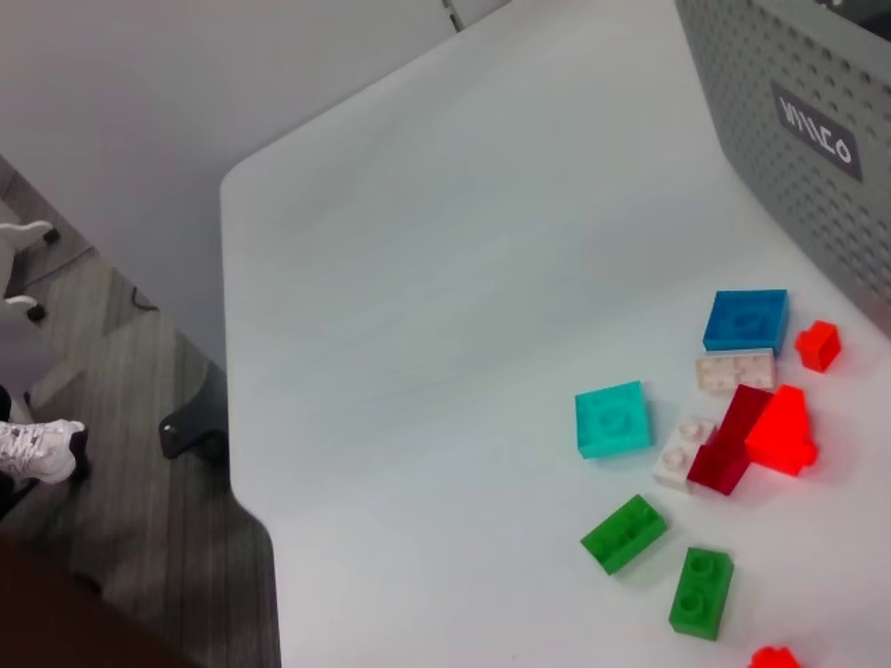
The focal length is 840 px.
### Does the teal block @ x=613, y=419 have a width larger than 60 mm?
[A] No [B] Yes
A

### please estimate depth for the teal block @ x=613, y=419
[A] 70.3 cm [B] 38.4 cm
B

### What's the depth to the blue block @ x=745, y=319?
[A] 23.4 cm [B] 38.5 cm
B

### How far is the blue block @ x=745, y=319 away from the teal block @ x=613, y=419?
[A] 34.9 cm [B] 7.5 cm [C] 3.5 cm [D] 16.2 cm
B

